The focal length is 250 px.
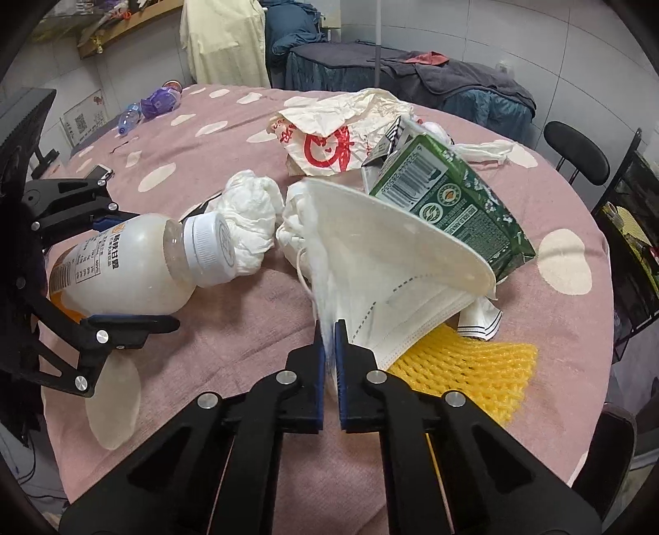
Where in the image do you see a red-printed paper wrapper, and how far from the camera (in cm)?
[338, 132], 19.3 cm

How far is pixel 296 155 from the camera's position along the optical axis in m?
0.193

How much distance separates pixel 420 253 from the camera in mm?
119

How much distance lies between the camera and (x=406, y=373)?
128mm

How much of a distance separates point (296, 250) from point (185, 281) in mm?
72

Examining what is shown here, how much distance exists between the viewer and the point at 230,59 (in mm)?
953

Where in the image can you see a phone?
(99, 171)

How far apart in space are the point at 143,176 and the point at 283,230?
0.329 meters

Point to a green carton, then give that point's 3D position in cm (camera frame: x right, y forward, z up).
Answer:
[449,206], at (5.7, 11.0, 2.9)

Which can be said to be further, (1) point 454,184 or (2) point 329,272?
(2) point 329,272

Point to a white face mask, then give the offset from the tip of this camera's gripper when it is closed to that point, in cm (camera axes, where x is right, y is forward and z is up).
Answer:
(383, 264), offset (2.6, -0.2, 3.8)

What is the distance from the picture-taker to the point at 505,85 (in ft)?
1.868

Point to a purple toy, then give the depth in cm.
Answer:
[159, 101], 53.3 cm

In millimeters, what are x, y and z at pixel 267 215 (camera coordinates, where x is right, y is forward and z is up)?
(-44, 170, 36)

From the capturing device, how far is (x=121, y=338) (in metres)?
0.094

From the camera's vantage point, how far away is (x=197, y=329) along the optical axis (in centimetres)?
13.8

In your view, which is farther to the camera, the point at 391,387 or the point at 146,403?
the point at 146,403

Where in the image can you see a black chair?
(577, 159)

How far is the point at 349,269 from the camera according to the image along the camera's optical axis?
12.9 cm

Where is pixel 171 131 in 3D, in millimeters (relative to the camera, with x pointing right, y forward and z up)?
(-368, 442, 315)

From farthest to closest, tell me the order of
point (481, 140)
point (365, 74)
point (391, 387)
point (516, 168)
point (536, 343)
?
1. point (365, 74)
2. point (481, 140)
3. point (516, 168)
4. point (536, 343)
5. point (391, 387)

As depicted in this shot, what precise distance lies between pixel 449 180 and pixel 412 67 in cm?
73.3

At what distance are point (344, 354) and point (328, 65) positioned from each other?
1335 millimetres
